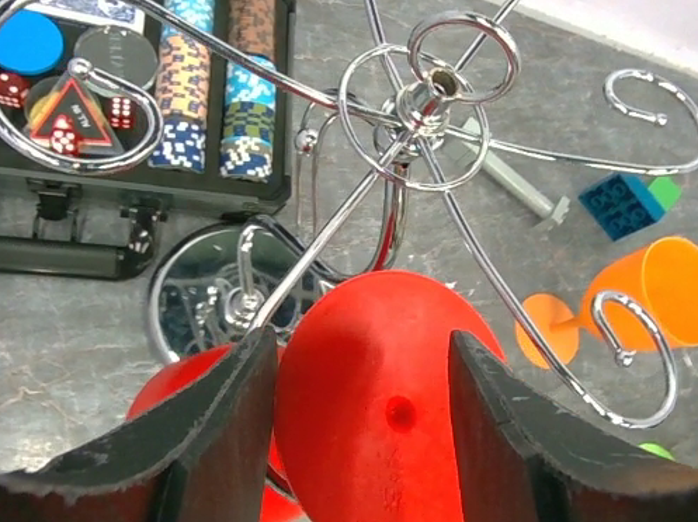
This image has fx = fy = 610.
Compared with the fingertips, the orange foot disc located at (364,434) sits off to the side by 0.001 metres to the left.
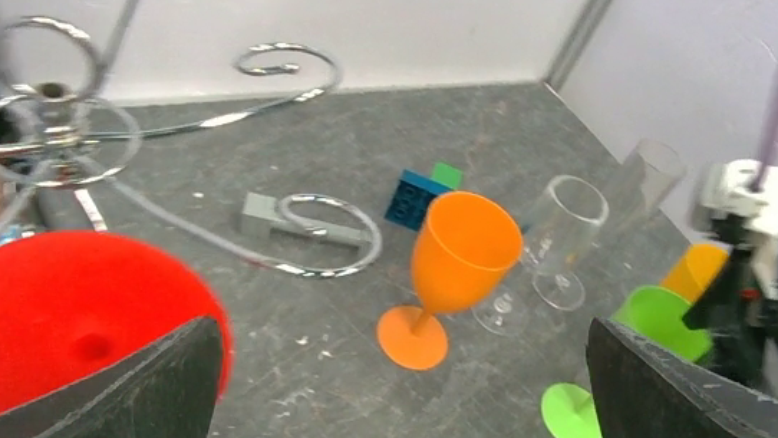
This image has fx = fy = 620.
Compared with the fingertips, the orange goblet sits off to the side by 0.041 metres to the right.
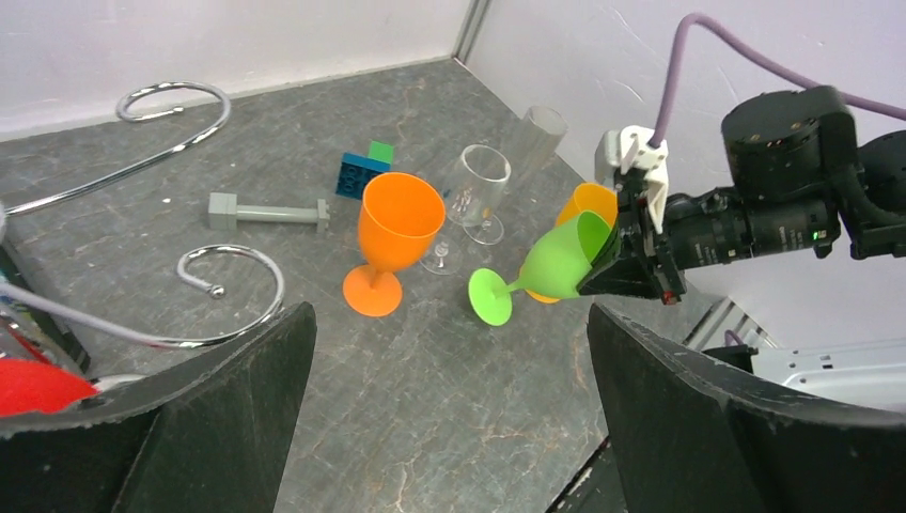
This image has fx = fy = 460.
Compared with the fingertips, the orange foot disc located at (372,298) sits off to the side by 0.105 metres to the left.
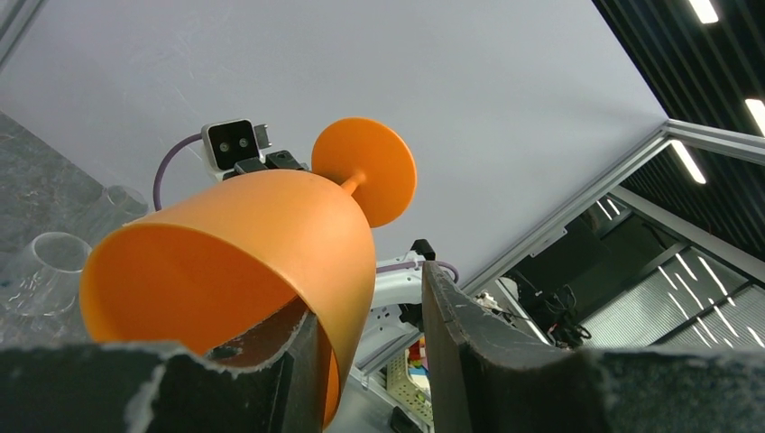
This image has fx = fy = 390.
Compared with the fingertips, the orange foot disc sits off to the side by 0.014 metres to the left.
